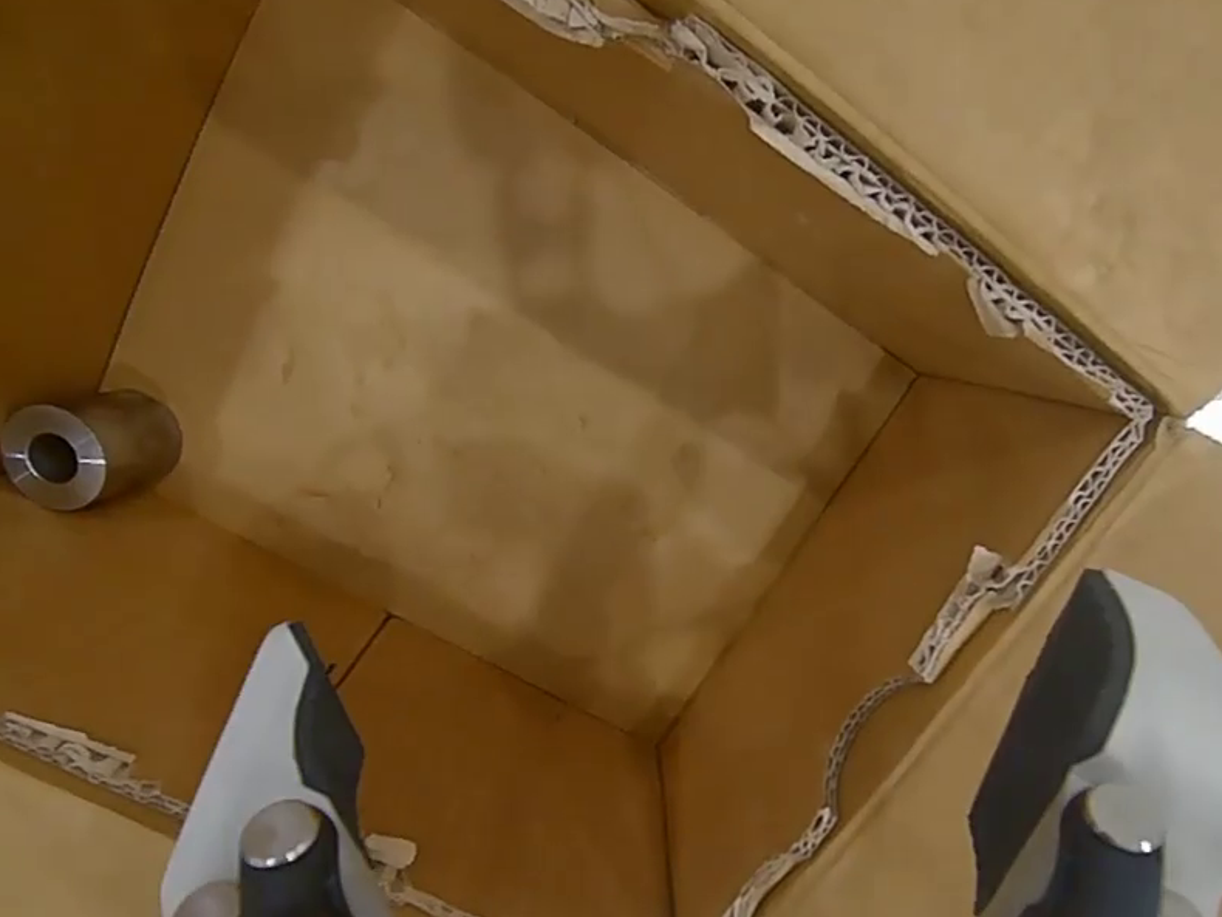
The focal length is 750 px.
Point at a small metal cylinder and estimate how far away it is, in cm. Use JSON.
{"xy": [82, 455], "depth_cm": 26.3}
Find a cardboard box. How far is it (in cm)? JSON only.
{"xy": [673, 223], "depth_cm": 30.3}
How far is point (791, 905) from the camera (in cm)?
22.8
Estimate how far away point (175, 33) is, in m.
0.235
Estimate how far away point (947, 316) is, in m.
0.218
